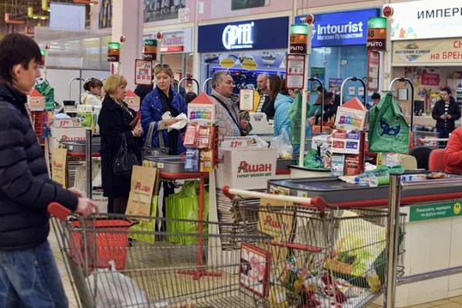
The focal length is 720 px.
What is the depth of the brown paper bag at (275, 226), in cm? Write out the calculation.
Edges: (277, 200), (274, 263)
Physical size ≈ 32.8 cm
Size in the image = √((277 − 274)² + (263 − 200)²) = 63 px
Distance from the camera = focal length × physical size ÷ size in the image = 720 × 32.8 ÷ 63 = 374.9 cm
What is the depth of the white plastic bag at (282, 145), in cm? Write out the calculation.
Edges: (283, 128), (283, 159)
Physical size ≈ 27.9 cm
Size in the image = 159 − 128 = 31 px
Distance from the camera = focal length × physical size ÷ size in the image = 720 × 27.9 ÷ 31 = 648.0 cm
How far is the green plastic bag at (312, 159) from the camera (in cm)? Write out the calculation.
Edges: (313, 148), (313, 168)
Physical size ≈ 17.2 cm
Size in the image = 168 − 148 = 20 px
Distance from the camera = focal length × physical size ÷ size in the image = 720 × 17.2 ÷ 20 = 619.2 cm
